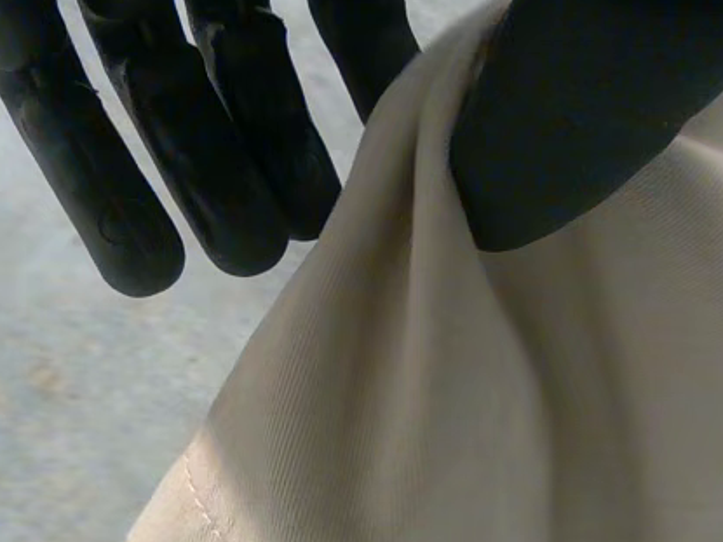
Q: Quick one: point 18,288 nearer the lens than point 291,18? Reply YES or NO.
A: YES
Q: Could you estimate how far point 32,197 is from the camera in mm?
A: 674 millimetres
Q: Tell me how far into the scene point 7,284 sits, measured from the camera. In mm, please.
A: 661 millimetres
